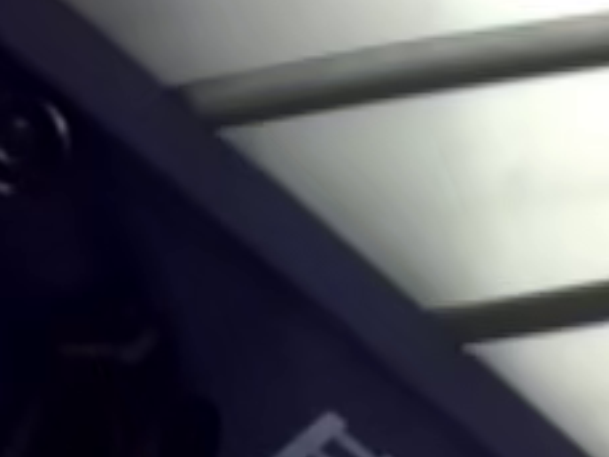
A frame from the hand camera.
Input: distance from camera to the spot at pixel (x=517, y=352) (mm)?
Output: about 188 mm
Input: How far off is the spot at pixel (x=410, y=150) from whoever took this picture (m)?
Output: about 0.171 m
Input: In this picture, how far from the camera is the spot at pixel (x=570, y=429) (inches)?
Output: about 7.7 in
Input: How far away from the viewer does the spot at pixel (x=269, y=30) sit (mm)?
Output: about 161 mm
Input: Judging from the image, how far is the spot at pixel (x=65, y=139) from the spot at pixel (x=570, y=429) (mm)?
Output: about 112 mm
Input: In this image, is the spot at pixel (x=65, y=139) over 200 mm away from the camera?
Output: nope
